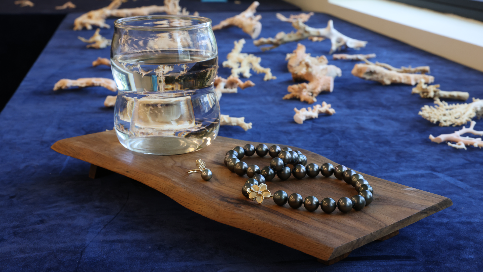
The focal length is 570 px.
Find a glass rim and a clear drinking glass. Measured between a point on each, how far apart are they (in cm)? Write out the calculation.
Glass rim: at (166, 16), depth ≈ 46.3 cm
Clear drinking glass: at (164, 83), depth ≈ 43.4 cm
Difference across the image ≈ 5.7 cm
Depth difference = 46.3 − 43.4 = 2.9 cm
Straight-line distance = √(difference across the image² + depth difference²) = √(5.7² + 2.9²) = 6.4 cm
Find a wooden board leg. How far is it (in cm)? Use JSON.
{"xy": [334, 259], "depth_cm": 35.6}
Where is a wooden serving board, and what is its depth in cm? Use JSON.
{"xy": [266, 215], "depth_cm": 36.6}
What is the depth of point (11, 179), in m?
0.448
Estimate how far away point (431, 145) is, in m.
0.515
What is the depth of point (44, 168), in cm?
46.6
